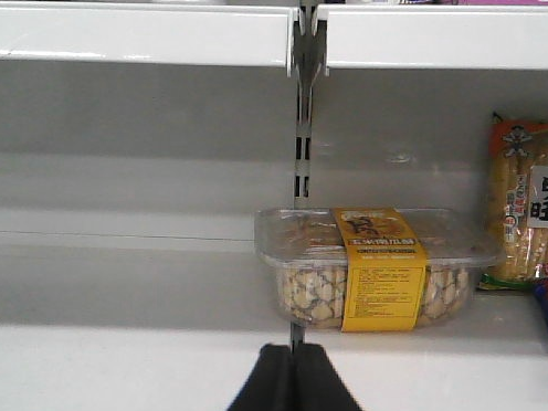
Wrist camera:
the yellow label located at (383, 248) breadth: 0.073 m
